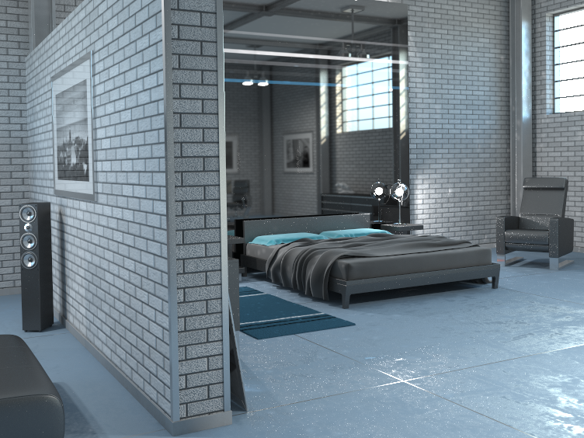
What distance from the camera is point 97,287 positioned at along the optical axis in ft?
15.5

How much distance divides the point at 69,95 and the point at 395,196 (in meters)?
5.03

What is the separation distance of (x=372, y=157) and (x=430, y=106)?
1361 millimetres

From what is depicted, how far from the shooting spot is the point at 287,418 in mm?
3647

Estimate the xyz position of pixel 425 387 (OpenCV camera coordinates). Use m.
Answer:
(0.78, 0.99, 4.14)

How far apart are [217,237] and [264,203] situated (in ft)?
16.4

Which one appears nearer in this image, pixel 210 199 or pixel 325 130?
pixel 210 199

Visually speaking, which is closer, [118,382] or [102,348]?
[118,382]

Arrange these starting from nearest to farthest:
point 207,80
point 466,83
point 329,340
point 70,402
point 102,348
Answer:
point 207,80
point 70,402
point 102,348
point 329,340
point 466,83

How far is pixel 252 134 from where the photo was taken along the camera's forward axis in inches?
329

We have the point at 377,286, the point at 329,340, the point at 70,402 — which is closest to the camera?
the point at 70,402

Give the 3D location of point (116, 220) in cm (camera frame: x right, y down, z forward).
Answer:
(-108, 1, 422)

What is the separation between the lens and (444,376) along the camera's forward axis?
4345 mm

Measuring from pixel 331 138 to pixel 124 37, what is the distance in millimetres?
5238

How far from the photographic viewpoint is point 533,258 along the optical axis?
9.38m

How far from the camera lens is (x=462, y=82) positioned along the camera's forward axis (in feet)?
33.3

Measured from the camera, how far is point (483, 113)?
1037 centimetres

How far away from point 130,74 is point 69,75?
1.59 metres

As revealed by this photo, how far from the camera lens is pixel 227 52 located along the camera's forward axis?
8123 mm

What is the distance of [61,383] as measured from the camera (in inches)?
168

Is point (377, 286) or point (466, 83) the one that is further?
point (466, 83)

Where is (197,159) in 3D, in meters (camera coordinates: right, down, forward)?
(-0.47, -0.30, 3.40)

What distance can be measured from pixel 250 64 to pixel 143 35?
479 centimetres
